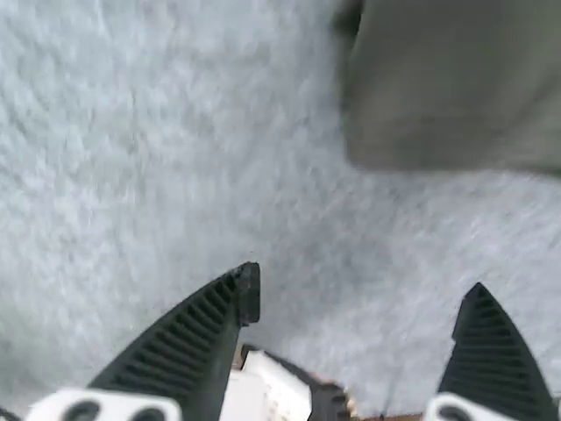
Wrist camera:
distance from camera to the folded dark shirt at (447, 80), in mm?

158

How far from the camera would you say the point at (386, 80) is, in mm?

161

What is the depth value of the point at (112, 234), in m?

0.227

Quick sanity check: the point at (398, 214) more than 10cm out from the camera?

yes

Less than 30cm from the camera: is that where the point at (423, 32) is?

yes

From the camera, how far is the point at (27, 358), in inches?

10.8

